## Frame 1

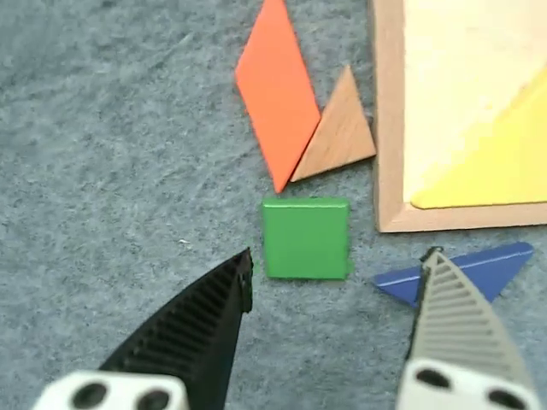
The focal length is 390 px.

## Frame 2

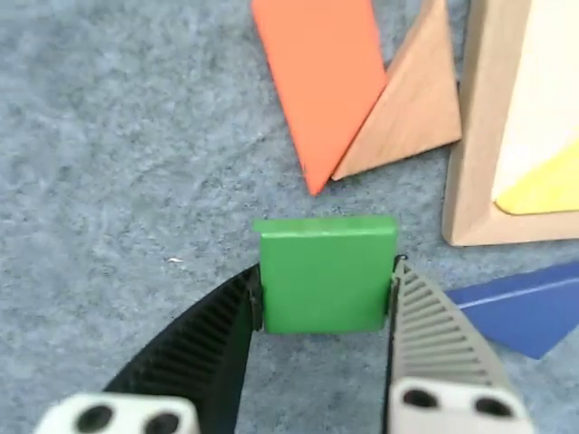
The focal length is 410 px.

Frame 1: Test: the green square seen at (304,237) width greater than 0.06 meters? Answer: nope
